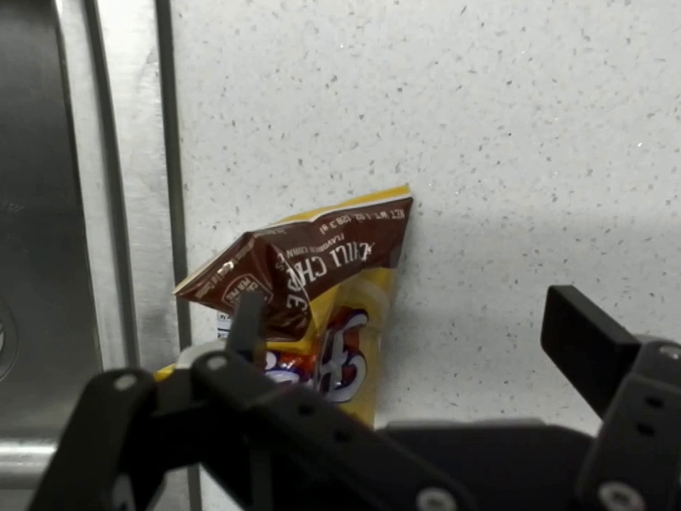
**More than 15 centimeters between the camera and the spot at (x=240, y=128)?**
yes

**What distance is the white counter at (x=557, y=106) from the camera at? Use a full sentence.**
The picture puts the white counter at (x=557, y=106) at a depth of 25.2 centimeters.

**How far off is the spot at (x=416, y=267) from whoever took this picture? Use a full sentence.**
The picture puts the spot at (x=416, y=267) at a depth of 27.3 centimeters.

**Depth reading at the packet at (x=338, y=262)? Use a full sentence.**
Along the camera's viewing axis, the packet at (x=338, y=262) is 22.1 centimeters out.

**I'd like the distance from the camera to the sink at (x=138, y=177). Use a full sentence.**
Looking through the camera, the sink at (x=138, y=177) is about 24.3 centimeters away.

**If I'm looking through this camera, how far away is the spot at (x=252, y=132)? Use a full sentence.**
Looking through the camera, the spot at (x=252, y=132) is about 24.4 centimeters away.

